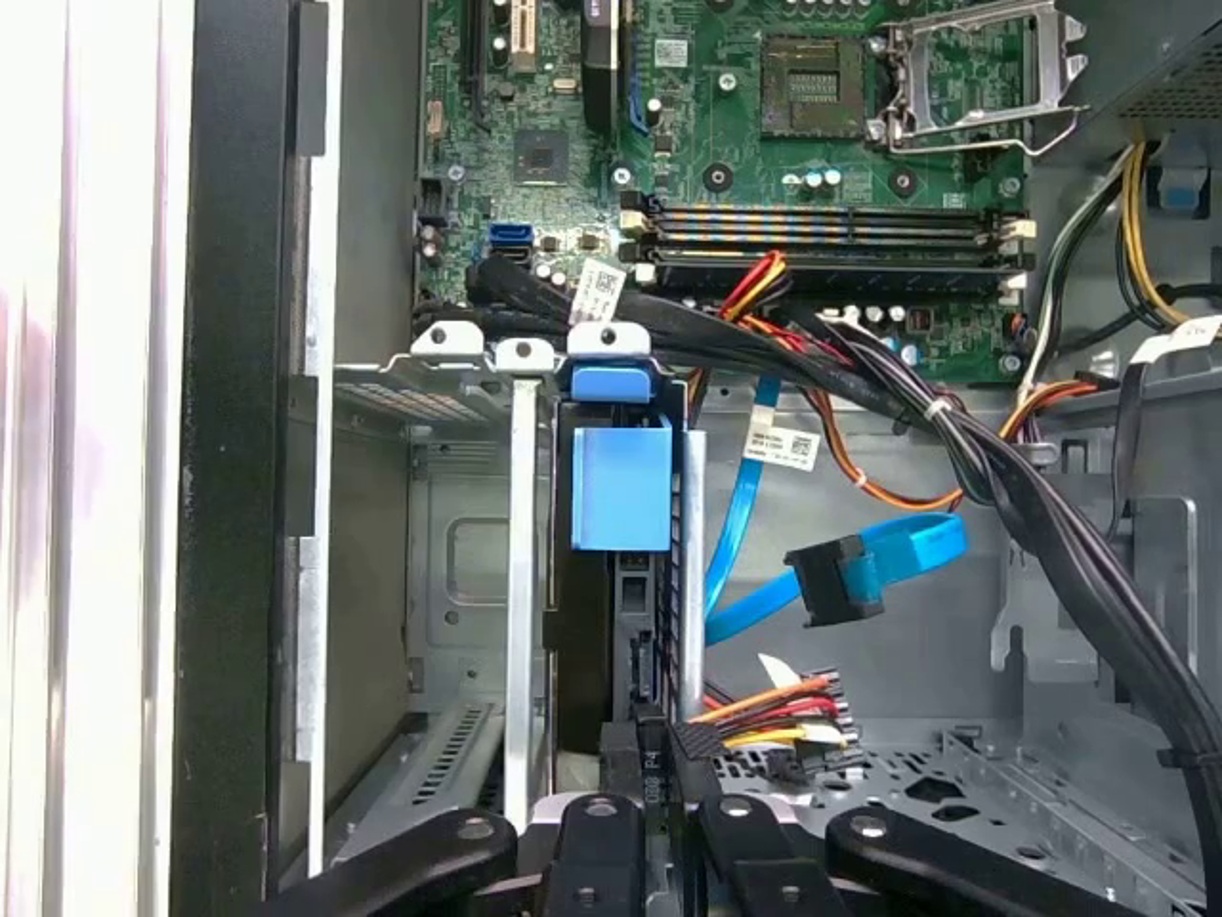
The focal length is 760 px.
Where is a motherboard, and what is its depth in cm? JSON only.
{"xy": [764, 115], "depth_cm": 30.4}
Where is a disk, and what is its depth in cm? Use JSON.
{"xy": [623, 490], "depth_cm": 16.1}
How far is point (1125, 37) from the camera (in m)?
0.258
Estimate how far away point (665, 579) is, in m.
0.171
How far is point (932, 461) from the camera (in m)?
0.314
